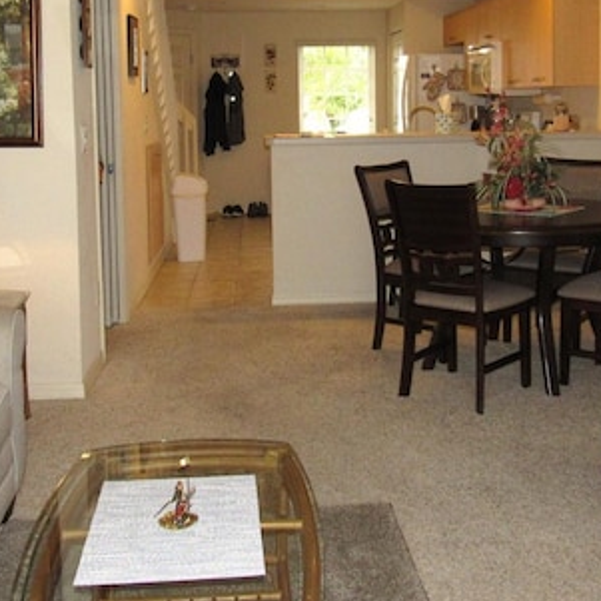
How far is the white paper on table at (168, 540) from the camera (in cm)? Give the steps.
Opposite edges: (83, 542), (262, 533)
Actual size ≈ 36.7 cm
Apparent size = √((262 − 83)² + (542 − 533)²) = 179 px
Focal length ≈ 880 px
Depth = focal length × actual size ÷ apparent size = 880 × 36.7 ÷ 179 = 180.4 cm
